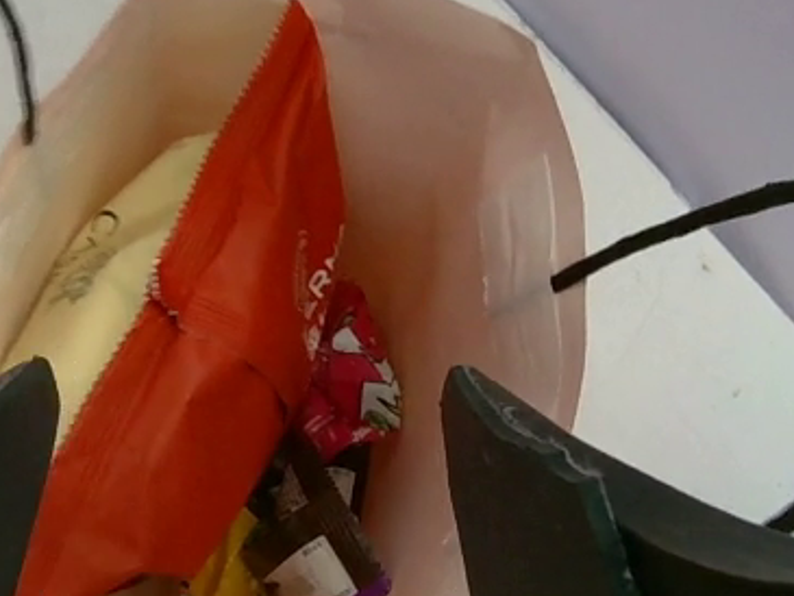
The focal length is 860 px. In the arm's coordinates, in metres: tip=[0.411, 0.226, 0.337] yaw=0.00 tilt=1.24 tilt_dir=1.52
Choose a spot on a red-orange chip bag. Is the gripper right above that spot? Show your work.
Red-orange chip bag: at (168, 440)
Where the gripper would land: (204, 458)
Gap right in the picture: about -0.010 m
Gap up in the picture: about 0.003 m
Picture right, in the arm's axes = (cos(yaw), sin(yaw)) = (cos(0.00), sin(0.00)) = (1.000, 0.000)
Picture up, in the arm's axes = (-sin(yaw), cos(yaw)) = (0.000, 1.000)
Move = gap right * picture right + gap up * picture up = -0.010 * (1.000, 0.000) + 0.003 * (0.000, 1.000) = (-0.010, 0.003) m
Goal = tip + move = (0.411, 0.226) + (-0.010, 0.003) = (0.401, 0.229) m
Distance to move = sqrt((-0.010)^2 + 0.003^2) = 0.010 m
Lined up (within 0.02 m)? 0.010 < 0.02, so yes
